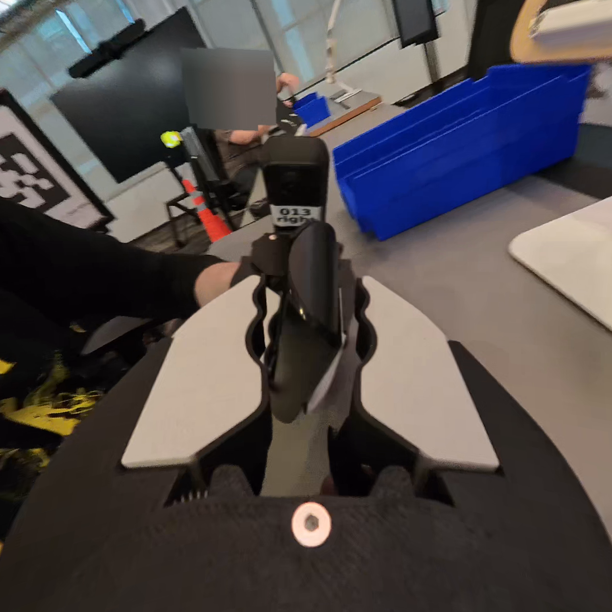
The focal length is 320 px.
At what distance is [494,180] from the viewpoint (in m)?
0.40

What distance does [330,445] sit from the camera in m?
0.25

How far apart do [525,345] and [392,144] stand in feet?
1.44

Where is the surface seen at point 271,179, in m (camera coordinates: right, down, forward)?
(-0.023, -0.085, 0.213)

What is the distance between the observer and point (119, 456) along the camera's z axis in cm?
6.3

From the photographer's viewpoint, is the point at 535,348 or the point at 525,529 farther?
the point at 535,348

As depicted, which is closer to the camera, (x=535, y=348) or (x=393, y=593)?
(x=393, y=593)

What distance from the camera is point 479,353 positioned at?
252 millimetres

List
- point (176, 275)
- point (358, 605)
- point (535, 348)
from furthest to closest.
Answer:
point (176, 275), point (535, 348), point (358, 605)

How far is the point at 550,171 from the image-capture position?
39.3 cm

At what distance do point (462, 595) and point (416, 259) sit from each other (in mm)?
371

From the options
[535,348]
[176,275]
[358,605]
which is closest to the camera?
[358,605]

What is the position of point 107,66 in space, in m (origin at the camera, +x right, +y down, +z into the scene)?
(-1.912, -2.324, 3.103)

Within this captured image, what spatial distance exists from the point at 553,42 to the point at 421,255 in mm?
210

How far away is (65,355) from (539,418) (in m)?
0.48

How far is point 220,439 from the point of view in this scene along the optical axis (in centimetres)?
6.6

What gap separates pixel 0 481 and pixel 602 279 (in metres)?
0.53

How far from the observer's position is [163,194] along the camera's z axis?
4.96 m

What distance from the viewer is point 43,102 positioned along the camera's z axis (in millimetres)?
4353

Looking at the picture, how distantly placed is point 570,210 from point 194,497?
1.373 ft

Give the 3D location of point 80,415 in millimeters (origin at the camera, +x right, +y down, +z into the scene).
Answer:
(-244, 119, 357)

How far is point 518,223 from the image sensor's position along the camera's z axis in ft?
1.14
